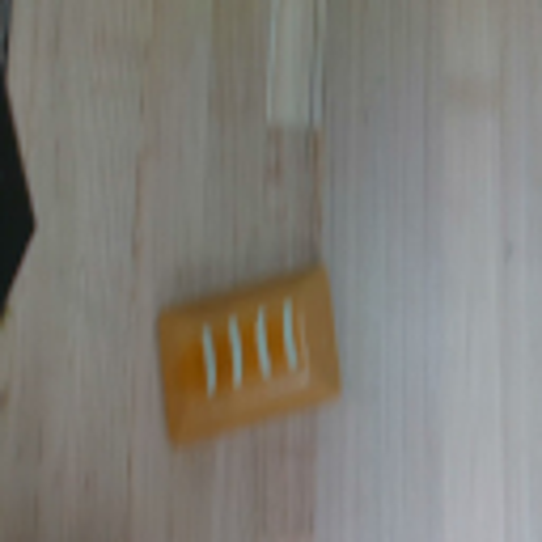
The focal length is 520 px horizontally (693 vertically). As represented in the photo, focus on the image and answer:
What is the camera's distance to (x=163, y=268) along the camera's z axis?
0.953ft

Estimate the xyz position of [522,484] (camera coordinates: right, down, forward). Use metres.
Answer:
(0.130, 0.084, 0.274)

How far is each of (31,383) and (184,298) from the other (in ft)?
0.287

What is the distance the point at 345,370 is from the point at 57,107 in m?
0.196

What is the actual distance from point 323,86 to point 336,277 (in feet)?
0.269

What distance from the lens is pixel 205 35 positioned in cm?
30.3

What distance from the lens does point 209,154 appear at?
295 mm

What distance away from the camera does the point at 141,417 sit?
283 millimetres

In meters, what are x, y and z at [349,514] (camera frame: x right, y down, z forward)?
(0.041, 0.097, 0.278)

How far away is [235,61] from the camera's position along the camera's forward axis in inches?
11.86

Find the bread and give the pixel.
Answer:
(251, 353)

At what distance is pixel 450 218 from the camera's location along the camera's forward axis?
11.45 inches

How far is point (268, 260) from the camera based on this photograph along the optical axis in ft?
0.953

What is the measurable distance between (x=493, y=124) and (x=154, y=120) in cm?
19.0

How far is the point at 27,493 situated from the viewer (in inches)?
11.05
